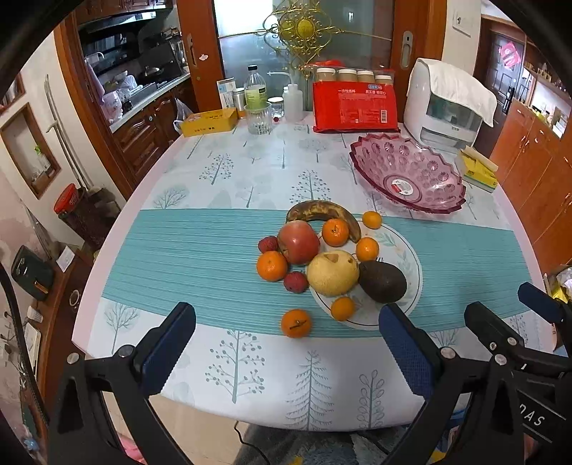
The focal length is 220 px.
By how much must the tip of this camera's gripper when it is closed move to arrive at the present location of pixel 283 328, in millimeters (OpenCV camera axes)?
(-1, 77, 139)

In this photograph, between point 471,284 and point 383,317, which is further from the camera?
point 471,284

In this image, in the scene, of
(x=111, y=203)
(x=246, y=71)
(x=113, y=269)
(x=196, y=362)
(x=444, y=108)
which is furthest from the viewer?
(x=111, y=203)

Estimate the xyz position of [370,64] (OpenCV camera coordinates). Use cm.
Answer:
(30.7, -63.7, 54.9)

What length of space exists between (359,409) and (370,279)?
0.604 ft

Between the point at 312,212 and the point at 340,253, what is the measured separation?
107mm

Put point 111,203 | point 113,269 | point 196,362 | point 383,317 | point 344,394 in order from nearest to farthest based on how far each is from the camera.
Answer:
point 383,317 → point 344,394 → point 196,362 → point 113,269 → point 111,203

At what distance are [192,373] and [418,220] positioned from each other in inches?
19.25

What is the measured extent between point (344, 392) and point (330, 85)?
0.68 m

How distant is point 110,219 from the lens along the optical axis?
48.13 inches

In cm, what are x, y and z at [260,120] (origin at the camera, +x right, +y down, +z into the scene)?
(-7.2, -35.6, 57.2)

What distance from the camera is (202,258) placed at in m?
0.36

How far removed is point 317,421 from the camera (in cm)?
21.3

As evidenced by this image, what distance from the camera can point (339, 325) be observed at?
0.29 metres

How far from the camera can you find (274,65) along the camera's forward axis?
597 mm

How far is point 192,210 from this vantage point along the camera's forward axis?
43.2cm

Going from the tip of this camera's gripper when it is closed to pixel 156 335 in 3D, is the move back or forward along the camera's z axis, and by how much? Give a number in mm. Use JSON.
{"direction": "back", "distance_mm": 55}

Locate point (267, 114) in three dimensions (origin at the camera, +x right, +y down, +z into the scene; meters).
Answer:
(-0.051, -0.376, 0.566)

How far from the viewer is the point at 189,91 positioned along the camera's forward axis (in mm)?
1629

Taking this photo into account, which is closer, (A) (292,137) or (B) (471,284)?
(B) (471,284)

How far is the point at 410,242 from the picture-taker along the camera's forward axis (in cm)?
36.2

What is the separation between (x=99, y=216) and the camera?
1.11m

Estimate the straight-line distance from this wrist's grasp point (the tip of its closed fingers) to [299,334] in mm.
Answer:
158

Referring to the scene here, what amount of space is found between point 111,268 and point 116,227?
123mm

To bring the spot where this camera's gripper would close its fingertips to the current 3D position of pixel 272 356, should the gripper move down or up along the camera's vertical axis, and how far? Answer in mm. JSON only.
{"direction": "down", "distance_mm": 120}

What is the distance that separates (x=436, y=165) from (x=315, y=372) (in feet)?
1.72

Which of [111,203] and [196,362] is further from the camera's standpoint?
[111,203]
